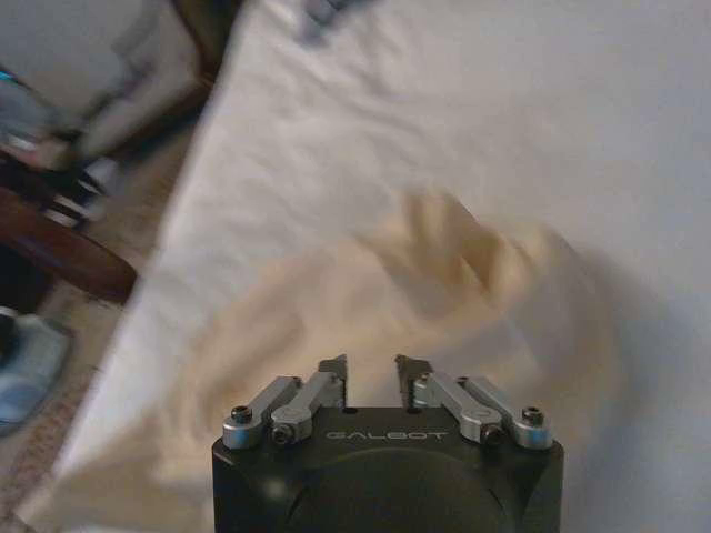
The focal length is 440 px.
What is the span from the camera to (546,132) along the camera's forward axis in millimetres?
434

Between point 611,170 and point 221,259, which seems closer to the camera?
point 611,170

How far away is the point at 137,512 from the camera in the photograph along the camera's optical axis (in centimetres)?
38.0

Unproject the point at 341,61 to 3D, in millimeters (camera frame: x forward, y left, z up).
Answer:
(781, 15, 376)

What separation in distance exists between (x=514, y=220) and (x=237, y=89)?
87.4 centimetres

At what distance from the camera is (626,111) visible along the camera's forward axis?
1.285 feet

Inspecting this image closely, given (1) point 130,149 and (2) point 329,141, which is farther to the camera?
(1) point 130,149

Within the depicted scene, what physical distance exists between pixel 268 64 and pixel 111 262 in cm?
57.7

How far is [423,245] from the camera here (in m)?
0.33

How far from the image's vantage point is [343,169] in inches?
23.37

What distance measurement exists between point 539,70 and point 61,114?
362.2 centimetres

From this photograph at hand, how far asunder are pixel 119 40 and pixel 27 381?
2604mm

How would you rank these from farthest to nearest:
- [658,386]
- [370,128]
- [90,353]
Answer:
[90,353] > [370,128] > [658,386]

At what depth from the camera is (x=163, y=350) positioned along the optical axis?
0.57 metres

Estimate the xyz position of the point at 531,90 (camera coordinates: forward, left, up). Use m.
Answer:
(0.480, -0.201, 0.199)

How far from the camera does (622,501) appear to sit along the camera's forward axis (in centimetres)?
25.1

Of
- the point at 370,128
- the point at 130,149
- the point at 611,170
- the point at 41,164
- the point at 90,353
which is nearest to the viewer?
the point at 611,170

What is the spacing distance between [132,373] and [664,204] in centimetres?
61.7

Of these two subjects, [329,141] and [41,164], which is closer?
[329,141]

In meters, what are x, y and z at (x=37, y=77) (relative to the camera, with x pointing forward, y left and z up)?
(3.490, 2.526, 1.560)

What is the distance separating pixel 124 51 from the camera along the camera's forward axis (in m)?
3.31

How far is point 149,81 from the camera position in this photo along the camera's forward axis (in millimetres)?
3030

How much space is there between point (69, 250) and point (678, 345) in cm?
91.9
